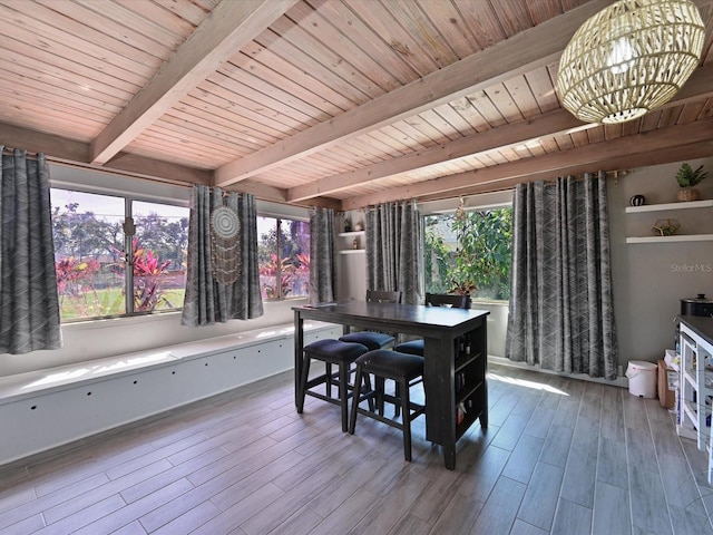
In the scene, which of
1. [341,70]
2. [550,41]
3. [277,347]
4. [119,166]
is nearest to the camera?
[550,41]

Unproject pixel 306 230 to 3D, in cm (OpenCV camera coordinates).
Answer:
(-79, -59, 509)

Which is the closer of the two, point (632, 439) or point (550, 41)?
point (550, 41)

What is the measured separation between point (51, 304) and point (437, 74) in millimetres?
3364

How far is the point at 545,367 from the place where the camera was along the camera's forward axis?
360 cm

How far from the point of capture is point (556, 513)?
1.65 meters

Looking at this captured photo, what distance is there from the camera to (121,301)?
317cm

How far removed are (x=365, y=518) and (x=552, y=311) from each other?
295 cm

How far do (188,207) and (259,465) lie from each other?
2807 millimetres

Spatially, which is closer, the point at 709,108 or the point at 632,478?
the point at 632,478

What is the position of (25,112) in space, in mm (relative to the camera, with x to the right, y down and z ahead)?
(-2367, -1110, 2285)

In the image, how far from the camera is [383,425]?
261 cm

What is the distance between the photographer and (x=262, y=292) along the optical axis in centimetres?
442

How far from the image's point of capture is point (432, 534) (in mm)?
1521

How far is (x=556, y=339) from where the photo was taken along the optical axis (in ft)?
11.5

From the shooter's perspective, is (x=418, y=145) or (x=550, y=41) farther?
(x=418, y=145)

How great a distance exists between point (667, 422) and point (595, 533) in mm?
1662

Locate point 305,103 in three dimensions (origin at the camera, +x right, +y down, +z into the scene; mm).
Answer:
(-354, -1146, 2232)

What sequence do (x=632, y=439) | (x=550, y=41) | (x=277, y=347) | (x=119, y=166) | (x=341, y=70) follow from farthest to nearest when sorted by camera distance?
(x=277, y=347), (x=119, y=166), (x=632, y=439), (x=341, y=70), (x=550, y=41)

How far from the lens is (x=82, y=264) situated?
2.94 meters

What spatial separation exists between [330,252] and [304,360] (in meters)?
2.50

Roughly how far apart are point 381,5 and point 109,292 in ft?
10.9

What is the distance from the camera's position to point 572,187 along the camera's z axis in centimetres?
340
